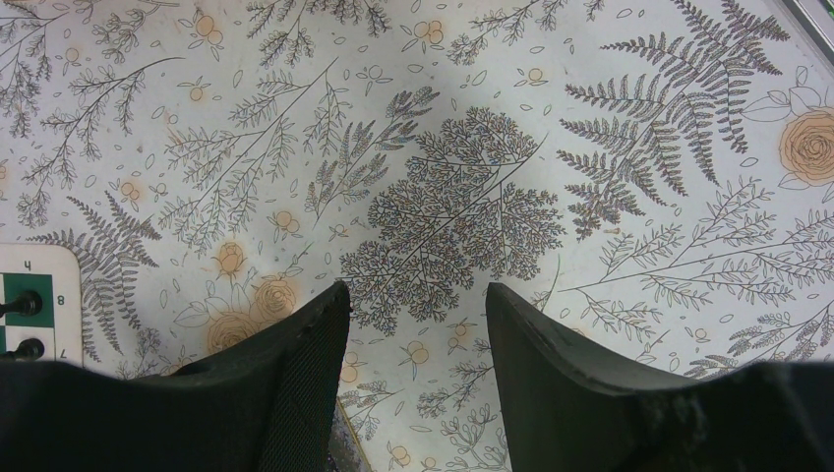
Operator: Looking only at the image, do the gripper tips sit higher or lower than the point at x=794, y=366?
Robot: Higher.
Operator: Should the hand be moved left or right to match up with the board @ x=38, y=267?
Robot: Left.
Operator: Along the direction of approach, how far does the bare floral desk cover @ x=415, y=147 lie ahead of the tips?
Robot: 0.126m.
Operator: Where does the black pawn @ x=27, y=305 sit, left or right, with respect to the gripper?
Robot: Left.
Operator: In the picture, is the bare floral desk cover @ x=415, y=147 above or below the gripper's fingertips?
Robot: Above.
